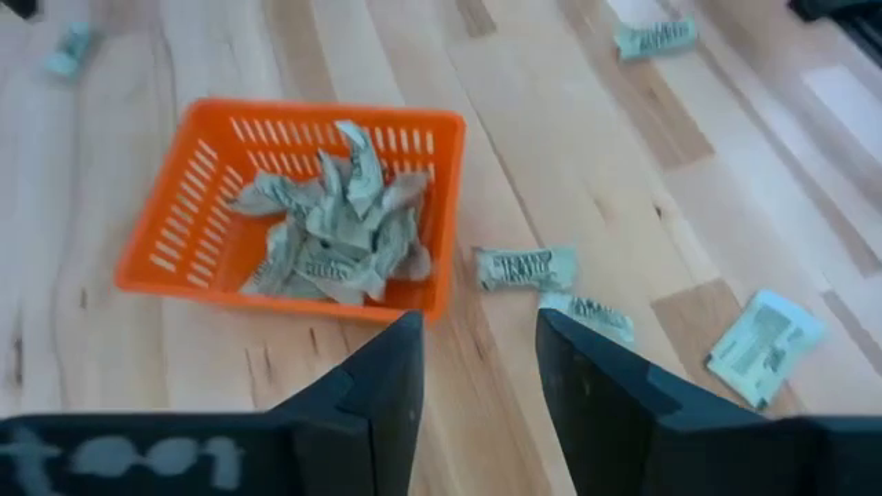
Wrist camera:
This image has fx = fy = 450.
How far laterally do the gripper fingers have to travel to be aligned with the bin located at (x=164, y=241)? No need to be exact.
153 mm left
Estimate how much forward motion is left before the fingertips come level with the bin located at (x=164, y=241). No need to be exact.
117 mm
